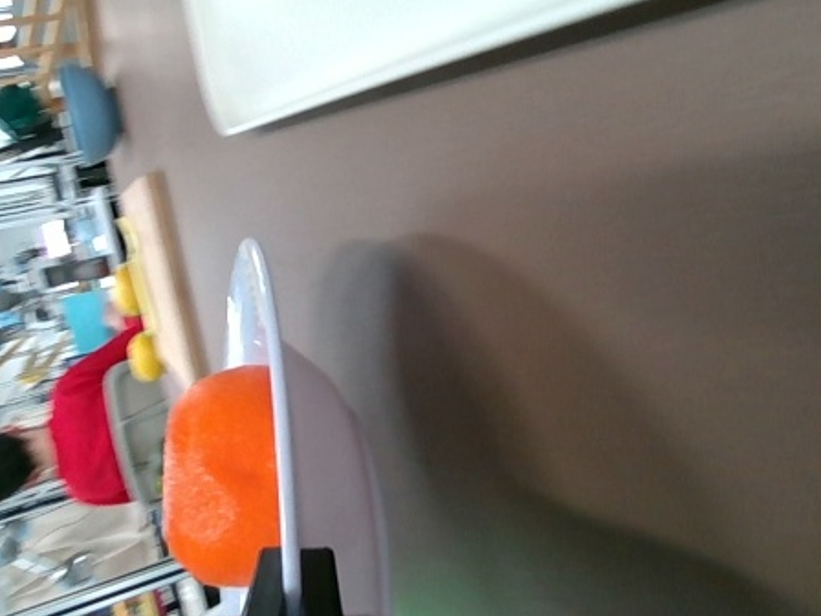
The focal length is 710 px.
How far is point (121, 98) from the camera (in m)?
0.837
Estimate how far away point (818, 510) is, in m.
0.111
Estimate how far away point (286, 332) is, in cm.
37.8
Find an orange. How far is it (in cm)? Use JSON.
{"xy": [220, 497], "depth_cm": 19.6}
